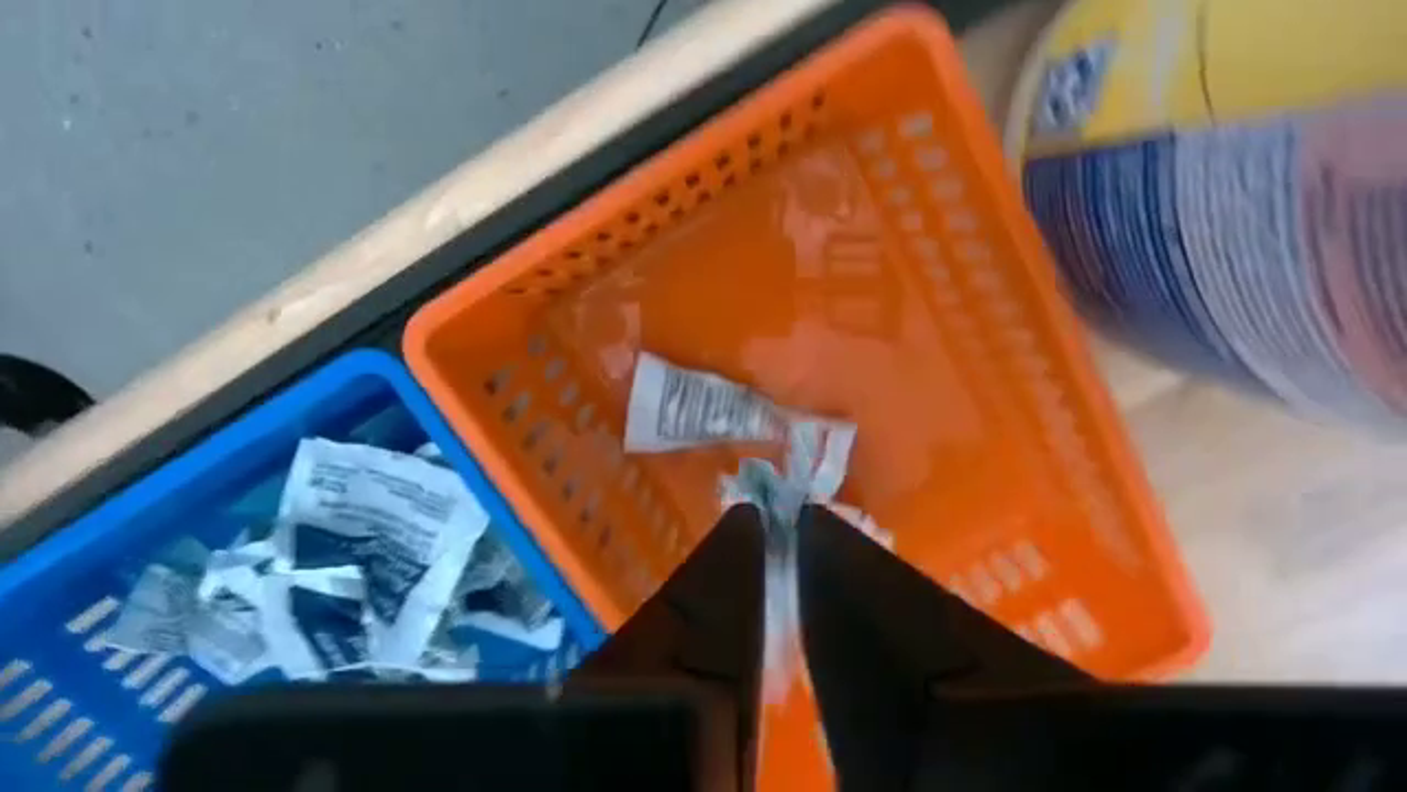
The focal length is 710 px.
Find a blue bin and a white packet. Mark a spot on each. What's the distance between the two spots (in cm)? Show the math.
Blue bin: at (95, 700), depth ≈ 18.6 cm
White packet: at (368, 493), depth ≈ 16.8 cm
Offset in the image plane ≈ 10.0 cm
Depth offset = 18.6 - 16.8 = 1.8 cm
Distance = sqrt(offset in the image plane^2 + depth offset^2) = sqrt(10.0^2 + 1.8^2) = 10.2 cm
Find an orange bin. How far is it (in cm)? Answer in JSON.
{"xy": [807, 254], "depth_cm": 17.7}
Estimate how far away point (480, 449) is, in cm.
13.8
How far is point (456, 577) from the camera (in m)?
0.173
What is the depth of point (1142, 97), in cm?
12.4
